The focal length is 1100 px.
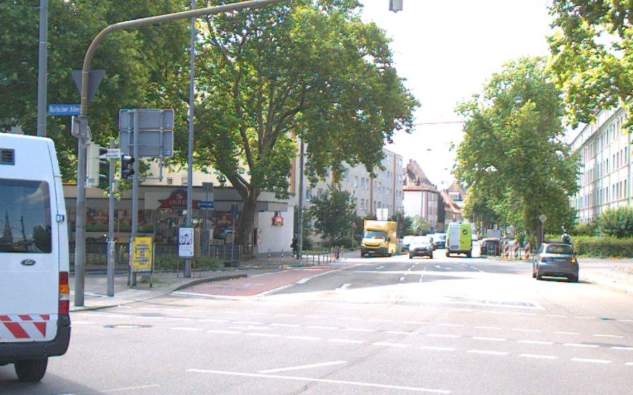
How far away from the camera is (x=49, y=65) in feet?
118

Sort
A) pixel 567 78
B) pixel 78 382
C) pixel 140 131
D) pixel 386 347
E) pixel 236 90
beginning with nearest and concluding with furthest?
1. pixel 78 382
2. pixel 386 347
3. pixel 140 131
4. pixel 567 78
5. pixel 236 90

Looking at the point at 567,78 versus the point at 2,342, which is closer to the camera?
the point at 2,342

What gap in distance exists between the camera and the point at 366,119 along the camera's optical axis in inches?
2260

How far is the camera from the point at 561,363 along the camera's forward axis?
511 inches

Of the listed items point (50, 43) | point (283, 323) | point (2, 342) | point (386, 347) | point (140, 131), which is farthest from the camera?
point (50, 43)

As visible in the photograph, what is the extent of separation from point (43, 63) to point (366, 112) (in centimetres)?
2638

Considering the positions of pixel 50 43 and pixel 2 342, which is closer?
pixel 2 342

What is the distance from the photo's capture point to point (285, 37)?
195 ft

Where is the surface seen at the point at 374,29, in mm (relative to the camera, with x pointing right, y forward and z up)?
(3032, 58314, 8431)

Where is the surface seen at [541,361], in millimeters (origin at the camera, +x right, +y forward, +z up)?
(2689, 13263, -1870)

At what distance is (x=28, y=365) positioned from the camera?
10.3 m

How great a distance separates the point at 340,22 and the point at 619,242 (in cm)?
2727

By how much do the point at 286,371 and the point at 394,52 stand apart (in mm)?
48970

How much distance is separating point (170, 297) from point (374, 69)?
1374 inches

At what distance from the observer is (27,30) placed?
36.0 metres

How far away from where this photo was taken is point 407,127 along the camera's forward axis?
61556 millimetres

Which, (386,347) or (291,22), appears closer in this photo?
(386,347)

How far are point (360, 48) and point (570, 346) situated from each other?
1792 inches

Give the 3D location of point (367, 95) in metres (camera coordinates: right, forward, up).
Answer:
(2.74, 59.61, 5.26)

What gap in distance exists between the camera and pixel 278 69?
2284 inches

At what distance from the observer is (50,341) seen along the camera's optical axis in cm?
967

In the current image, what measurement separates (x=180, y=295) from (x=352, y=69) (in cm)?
3367
